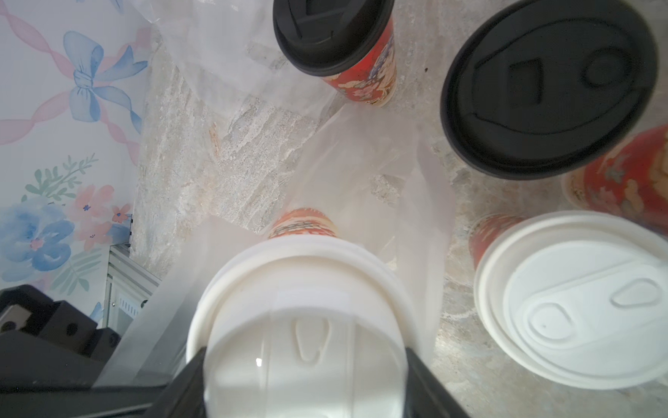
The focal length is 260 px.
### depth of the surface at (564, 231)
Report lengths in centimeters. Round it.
15 centimetres or so.

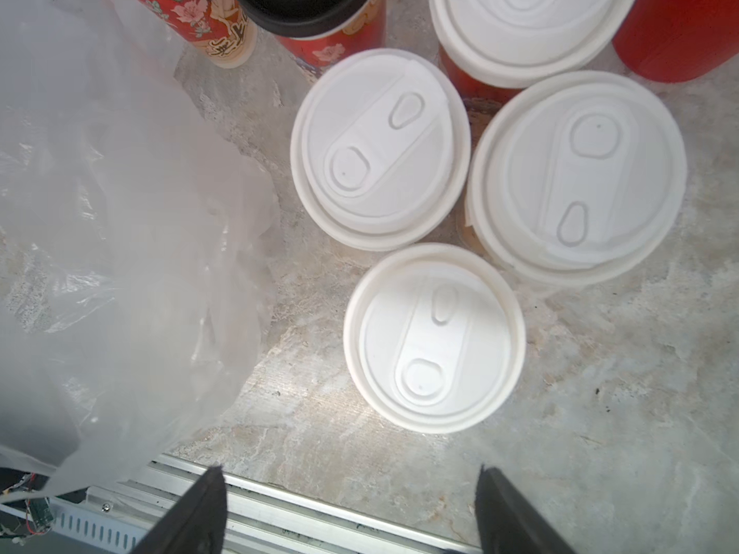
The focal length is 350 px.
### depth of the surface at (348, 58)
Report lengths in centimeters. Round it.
17 centimetres or so.

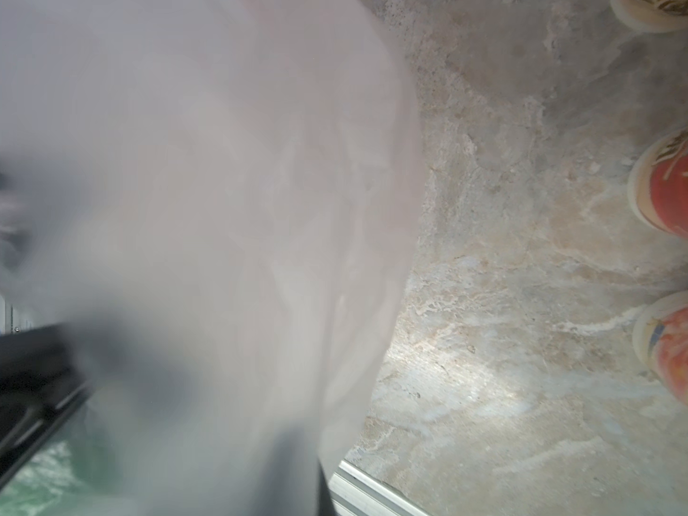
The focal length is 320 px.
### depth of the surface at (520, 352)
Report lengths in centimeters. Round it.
26 centimetres or so.

